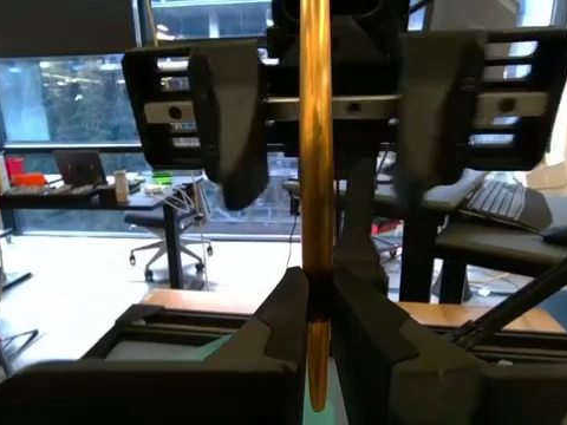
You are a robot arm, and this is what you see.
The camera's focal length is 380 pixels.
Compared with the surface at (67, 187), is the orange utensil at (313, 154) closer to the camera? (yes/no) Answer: Yes.
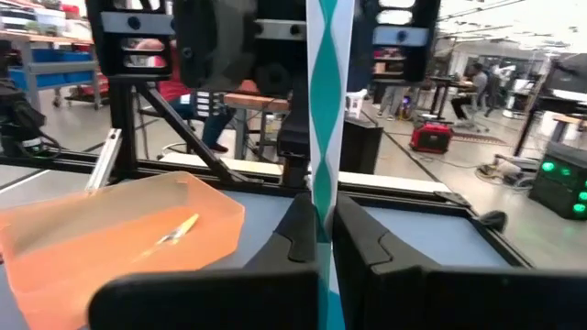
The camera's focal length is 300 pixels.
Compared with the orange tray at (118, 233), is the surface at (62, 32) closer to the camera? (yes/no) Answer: No.
